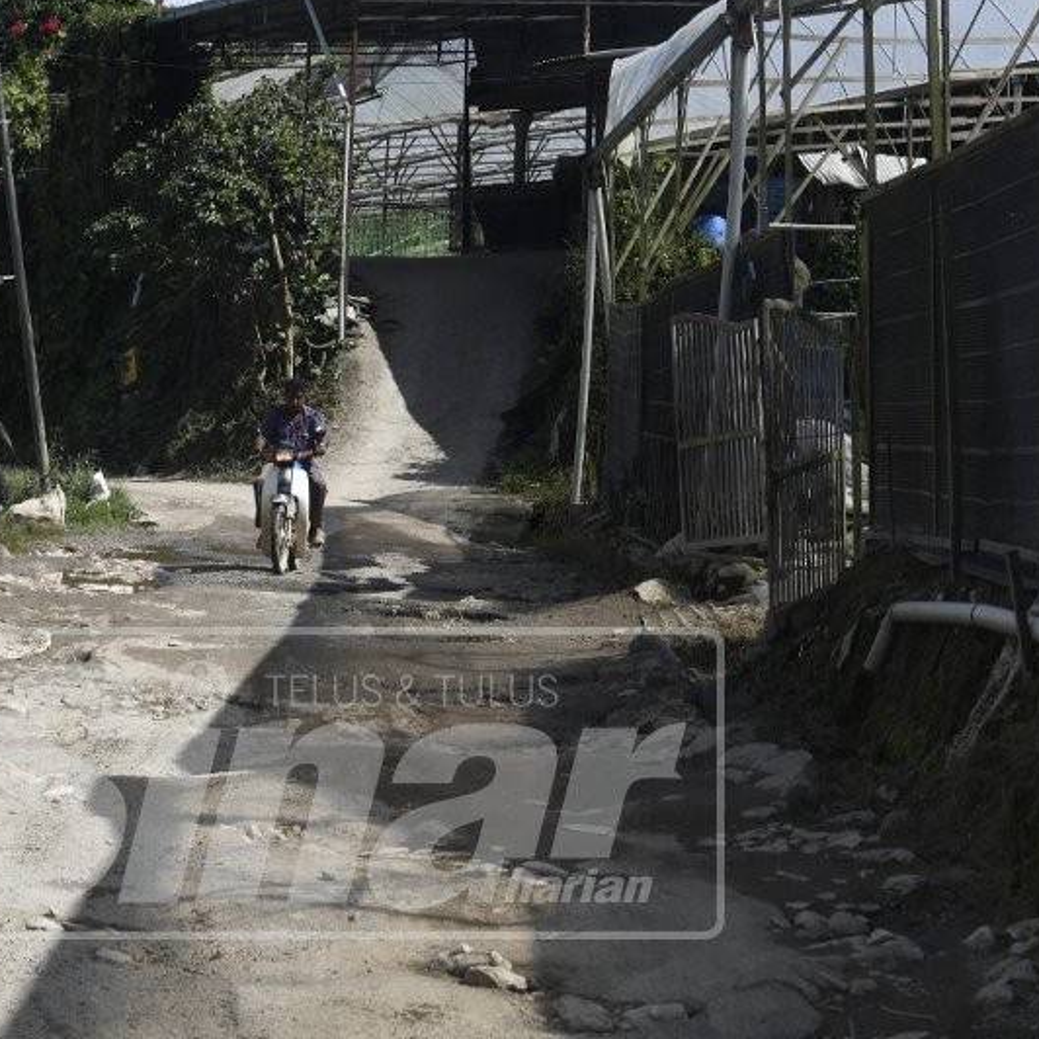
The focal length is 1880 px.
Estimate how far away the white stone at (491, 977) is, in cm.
525.8
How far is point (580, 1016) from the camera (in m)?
5.04
